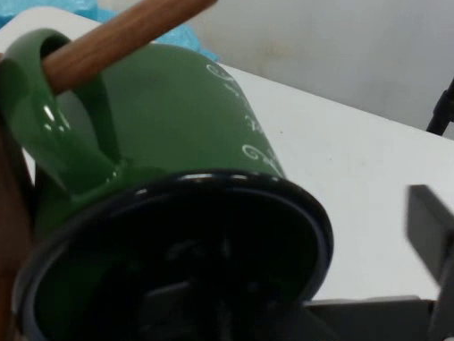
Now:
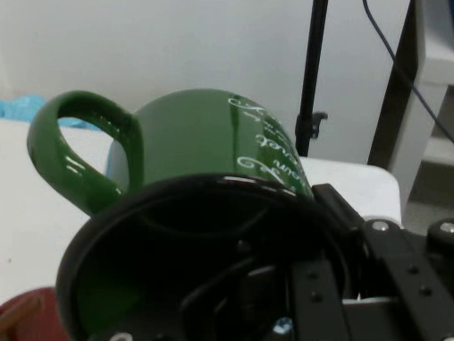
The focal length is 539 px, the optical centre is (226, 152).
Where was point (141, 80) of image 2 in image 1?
[252, 18]
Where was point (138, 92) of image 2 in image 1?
[246, 32]
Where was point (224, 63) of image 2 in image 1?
[352, 17]
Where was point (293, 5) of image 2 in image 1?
out of view
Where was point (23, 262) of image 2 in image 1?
hidden
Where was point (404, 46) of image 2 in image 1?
out of view
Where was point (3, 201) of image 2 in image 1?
hidden
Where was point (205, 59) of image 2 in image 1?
[330, 8]
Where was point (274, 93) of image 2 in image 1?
[399, 62]
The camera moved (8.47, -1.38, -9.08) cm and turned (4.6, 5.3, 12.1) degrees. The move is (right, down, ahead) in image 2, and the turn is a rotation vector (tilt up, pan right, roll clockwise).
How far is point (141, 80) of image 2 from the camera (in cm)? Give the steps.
Same point in image 1: (252, 18)
Lens distortion: small
Without the rotation = (252, 18) rotated by (-4.6, -5.3, -12.1) degrees = (179, 65)
Parallax in x = 179 - 141 = 38 px
Pixels from centre = 179 - 226 = -47 px
Depth = (focal length × move right - pixels from centre × move ahead) / parallax = (539 × 8.47 - (-47) × (-9.08)) / 38 = (4565.33 - 426.76) / 38 = 4138.57 / 38 = 108.9 cm
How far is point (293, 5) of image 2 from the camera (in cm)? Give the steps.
Same point in image 1: out of view, so can't triangulate
Depth by eye ≈ 93.1 cm
